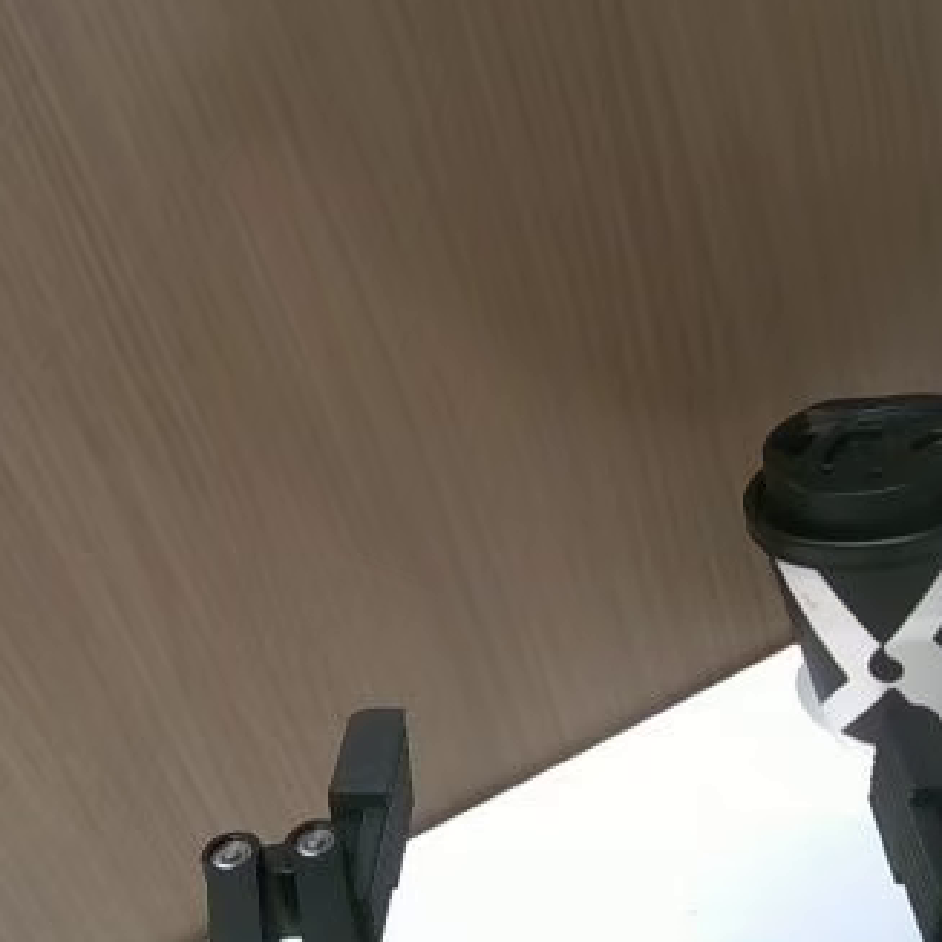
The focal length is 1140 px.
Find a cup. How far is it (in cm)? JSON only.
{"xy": [882, 499], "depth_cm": 33.0}
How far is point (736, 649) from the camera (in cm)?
46.0
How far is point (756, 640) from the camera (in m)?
0.463
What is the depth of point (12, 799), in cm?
35.2
